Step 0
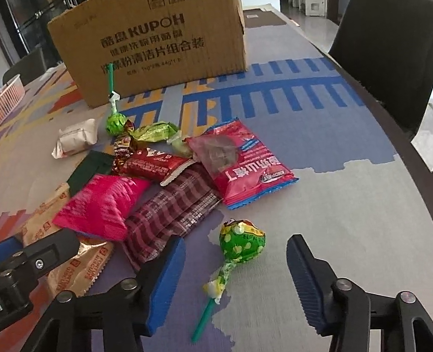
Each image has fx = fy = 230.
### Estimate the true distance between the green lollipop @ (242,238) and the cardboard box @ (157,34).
229 mm

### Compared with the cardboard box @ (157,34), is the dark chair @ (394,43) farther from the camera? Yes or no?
yes

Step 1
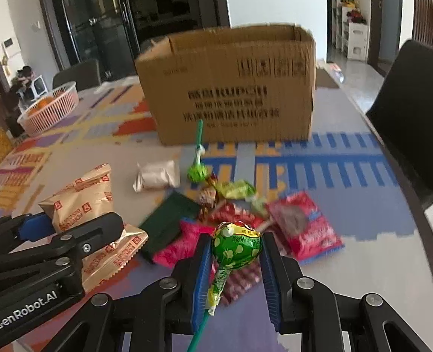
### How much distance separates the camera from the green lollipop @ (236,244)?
101 mm

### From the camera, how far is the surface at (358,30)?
2391 mm

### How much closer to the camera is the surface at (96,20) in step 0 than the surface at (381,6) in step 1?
1757 mm

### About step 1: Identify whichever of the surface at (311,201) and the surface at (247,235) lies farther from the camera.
the surface at (311,201)

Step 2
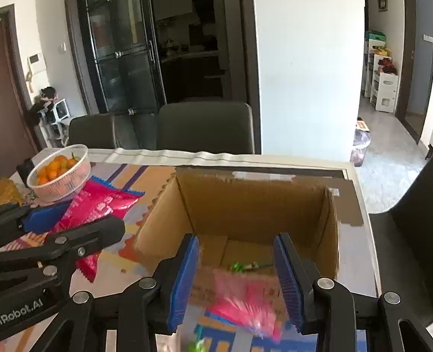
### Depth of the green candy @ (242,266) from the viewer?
358 mm

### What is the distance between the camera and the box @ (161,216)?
321 mm

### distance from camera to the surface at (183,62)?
3226 mm

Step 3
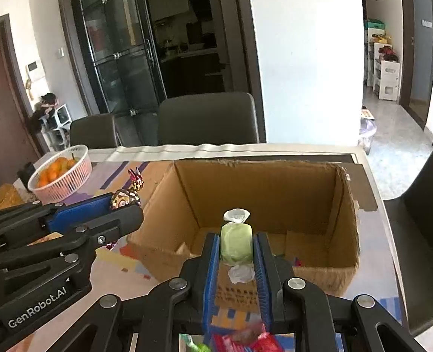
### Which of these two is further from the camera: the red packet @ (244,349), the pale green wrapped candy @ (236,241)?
the red packet

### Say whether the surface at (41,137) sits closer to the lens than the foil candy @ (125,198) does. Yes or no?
no

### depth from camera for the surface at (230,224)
126 mm

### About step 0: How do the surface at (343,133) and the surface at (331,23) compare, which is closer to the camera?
the surface at (343,133)

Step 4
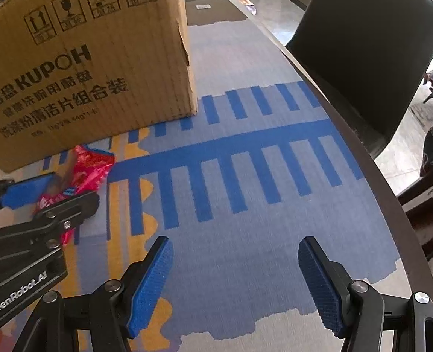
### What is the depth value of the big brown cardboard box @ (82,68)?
122 mm

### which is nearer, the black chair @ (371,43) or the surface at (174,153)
the surface at (174,153)

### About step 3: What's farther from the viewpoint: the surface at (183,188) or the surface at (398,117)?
the surface at (398,117)

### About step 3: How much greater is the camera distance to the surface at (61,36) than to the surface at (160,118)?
579 mm

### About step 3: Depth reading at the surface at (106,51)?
1549 mm

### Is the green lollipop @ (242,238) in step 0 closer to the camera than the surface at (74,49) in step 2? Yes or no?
yes

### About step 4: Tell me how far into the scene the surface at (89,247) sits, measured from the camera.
141 mm

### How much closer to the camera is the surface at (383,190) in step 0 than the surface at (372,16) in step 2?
2625 mm

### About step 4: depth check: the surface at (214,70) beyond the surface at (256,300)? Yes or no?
yes

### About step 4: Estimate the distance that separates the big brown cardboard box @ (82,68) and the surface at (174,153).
95 mm

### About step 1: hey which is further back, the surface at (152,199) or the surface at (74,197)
the surface at (152,199)

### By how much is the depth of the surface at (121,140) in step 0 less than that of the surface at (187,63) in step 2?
3013 mm

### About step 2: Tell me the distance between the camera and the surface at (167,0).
2849 mm

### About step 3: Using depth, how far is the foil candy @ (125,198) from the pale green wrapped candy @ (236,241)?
86 mm

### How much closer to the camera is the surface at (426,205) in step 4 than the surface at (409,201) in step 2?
331 mm

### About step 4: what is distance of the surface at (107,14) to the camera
96 mm

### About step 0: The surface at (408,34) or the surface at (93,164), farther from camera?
the surface at (408,34)

